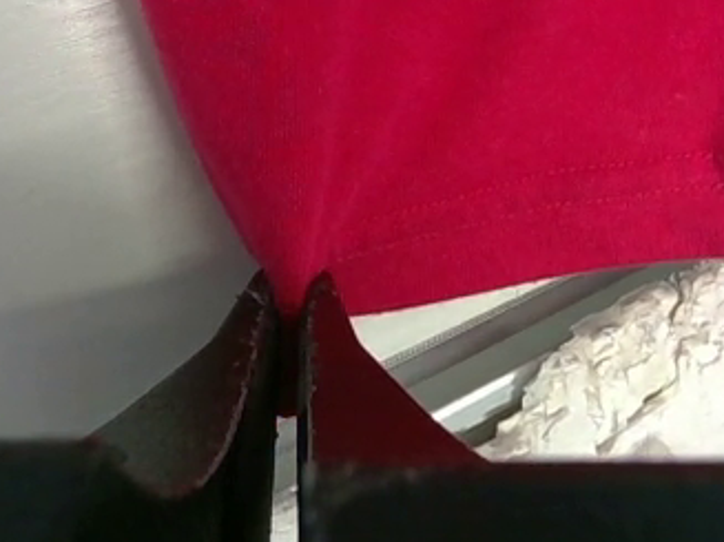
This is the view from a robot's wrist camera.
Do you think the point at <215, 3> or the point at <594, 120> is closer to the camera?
The point at <215, 3> is nearer.

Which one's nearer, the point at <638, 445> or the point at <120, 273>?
It's the point at <120, 273>.

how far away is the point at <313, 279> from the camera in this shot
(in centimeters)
Looks like 14.2 cm.

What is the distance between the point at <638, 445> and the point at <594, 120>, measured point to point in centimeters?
Roughly 10.3 cm in a straight line.

